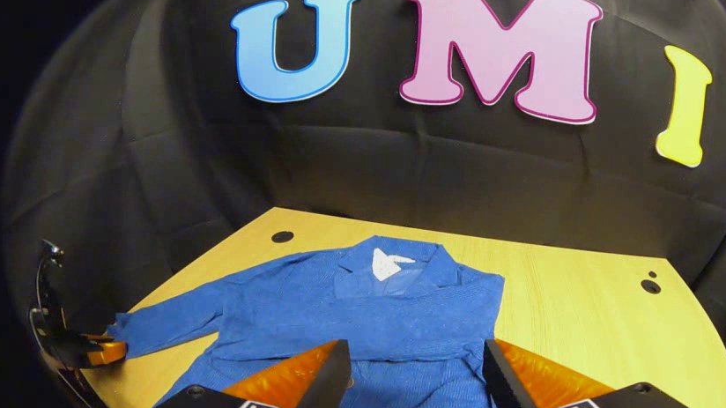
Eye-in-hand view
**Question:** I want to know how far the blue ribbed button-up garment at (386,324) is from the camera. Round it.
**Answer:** 0.38 m.

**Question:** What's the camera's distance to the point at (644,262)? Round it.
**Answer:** 0.41 m.

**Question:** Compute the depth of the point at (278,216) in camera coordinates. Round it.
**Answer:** 0.80 m.

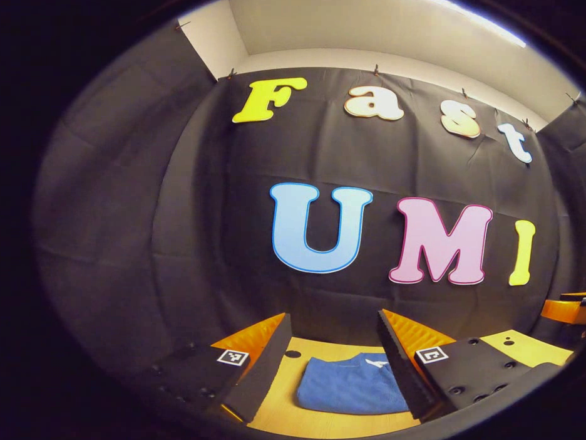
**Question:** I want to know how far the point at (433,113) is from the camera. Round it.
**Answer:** 0.55 m.

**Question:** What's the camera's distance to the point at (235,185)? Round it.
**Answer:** 0.72 m.

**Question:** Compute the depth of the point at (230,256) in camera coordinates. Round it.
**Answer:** 0.73 m.

